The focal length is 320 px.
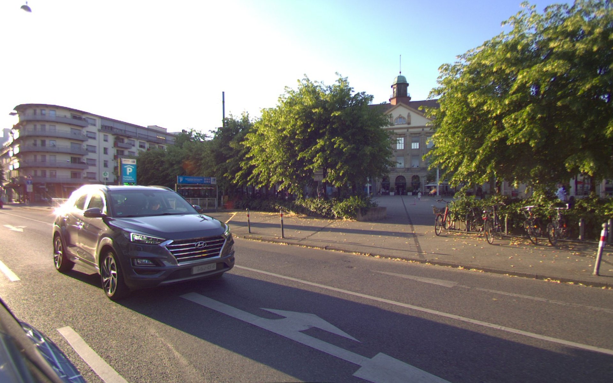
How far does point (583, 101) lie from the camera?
854 cm

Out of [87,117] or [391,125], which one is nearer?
[391,125]

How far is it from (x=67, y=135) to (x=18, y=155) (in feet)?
33.6

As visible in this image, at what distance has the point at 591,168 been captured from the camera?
8.11m

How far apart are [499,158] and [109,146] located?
8002cm

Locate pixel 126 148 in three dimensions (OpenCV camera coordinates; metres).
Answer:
(-41.29, -9.69, 75.11)

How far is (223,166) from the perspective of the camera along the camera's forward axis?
27.2 m

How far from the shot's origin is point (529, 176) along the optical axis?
9.67 metres

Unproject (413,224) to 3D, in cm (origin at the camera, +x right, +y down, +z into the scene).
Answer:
(493, 145, 1400)

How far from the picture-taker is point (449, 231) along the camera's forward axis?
1150cm

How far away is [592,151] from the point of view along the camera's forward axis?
8.59 meters

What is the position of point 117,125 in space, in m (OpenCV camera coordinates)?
(-42.74, -14.64, 73.97)

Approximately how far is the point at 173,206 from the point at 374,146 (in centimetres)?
1203

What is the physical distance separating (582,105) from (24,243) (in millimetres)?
17193

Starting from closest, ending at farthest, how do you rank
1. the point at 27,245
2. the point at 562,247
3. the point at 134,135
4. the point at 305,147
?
the point at 562,247 < the point at 27,245 < the point at 305,147 < the point at 134,135

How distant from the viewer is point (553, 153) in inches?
380

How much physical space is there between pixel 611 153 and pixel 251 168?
20.0m

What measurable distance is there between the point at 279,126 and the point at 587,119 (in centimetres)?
1379

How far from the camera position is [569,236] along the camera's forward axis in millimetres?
9267

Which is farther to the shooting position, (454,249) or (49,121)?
(49,121)

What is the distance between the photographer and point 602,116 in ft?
29.4

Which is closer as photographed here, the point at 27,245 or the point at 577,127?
the point at 577,127

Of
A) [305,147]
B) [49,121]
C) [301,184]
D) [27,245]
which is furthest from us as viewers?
[49,121]
